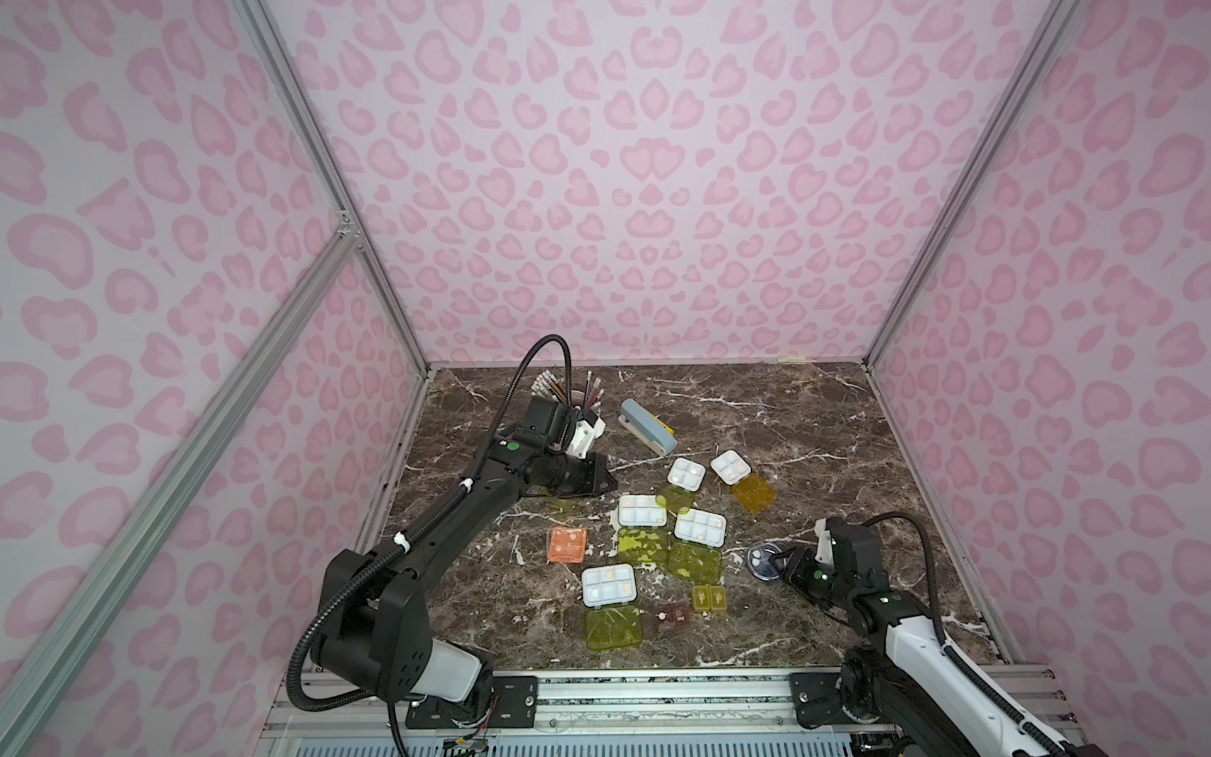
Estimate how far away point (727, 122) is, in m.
0.845
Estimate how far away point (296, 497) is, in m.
0.826
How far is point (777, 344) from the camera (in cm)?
123.7
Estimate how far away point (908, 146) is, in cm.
87.4
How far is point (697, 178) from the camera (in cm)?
91.7
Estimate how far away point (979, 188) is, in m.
0.888
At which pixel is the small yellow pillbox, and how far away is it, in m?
(705, 597), 0.839 m
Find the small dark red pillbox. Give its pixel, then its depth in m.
(672, 614), 0.841 m
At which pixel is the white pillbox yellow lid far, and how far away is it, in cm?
(755, 494), 99.2 cm
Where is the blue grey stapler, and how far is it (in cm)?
(638, 420), 105.2 cm
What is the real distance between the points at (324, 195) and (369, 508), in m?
0.640
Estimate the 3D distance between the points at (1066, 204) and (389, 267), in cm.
125.4
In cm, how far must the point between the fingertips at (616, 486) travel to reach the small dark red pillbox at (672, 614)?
25.2
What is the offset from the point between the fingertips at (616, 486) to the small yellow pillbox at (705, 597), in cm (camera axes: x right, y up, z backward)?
15.8, -19.9, -1.6
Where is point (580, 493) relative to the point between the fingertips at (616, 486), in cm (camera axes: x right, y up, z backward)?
-5.5, 0.5, 9.0
